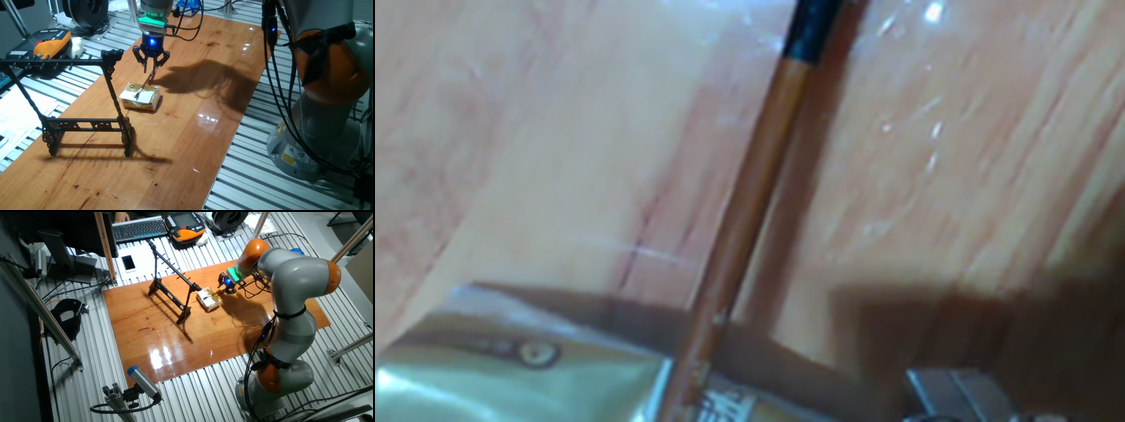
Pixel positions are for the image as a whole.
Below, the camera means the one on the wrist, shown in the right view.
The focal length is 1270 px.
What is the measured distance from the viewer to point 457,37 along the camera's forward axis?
267mm

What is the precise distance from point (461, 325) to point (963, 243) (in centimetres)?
10.1

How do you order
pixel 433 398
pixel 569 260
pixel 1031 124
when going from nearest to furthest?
pixel 433 398
pixel 1031 124
pixel 569 260

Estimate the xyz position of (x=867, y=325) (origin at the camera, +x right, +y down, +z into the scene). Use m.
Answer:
(0.024, 0.023, 0.266)

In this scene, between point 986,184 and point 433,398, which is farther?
point 986,184

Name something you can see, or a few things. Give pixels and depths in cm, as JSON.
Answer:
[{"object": "brush", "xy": [789, 91], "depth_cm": 22.9}]

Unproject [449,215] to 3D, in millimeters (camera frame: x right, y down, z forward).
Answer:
(-65, 1, 275)

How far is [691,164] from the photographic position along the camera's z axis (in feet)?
0.869

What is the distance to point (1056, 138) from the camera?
0.252 meters

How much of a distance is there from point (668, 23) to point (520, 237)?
5.7 centimetres

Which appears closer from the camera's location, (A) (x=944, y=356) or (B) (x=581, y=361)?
(B) (x=581, y=361)

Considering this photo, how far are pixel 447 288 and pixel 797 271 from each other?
0.254 ft

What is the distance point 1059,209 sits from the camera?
0.255 metres

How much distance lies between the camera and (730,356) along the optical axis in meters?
0.272

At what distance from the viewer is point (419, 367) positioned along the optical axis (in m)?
0.230

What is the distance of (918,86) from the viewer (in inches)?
10.01

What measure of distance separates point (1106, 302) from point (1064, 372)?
1.7 cm

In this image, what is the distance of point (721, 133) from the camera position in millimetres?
263
